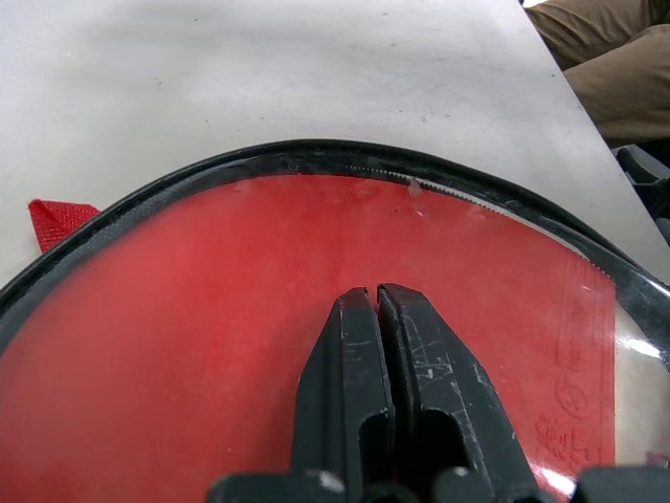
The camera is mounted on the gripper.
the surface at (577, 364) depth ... 4.4 inches
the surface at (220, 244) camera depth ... 5.0 inches
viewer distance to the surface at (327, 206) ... 5.5 inches
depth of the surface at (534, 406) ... 4.1 inches
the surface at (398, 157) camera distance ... 6.0 inches
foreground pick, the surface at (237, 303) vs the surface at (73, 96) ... the surface at (237, 303)
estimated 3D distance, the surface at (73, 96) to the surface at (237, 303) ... 6.7 inches
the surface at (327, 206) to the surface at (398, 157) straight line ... 1.4 inches
